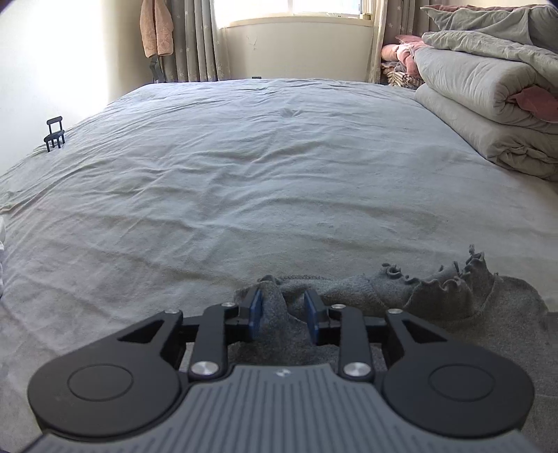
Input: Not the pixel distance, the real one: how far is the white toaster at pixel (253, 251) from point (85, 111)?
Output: I don't see the white toaster anywhere in the frame.
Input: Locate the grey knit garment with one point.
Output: (453, 302)
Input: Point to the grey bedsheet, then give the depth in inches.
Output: (279, 167), 14.3 in
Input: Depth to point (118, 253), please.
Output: 9.1 in from the camera.
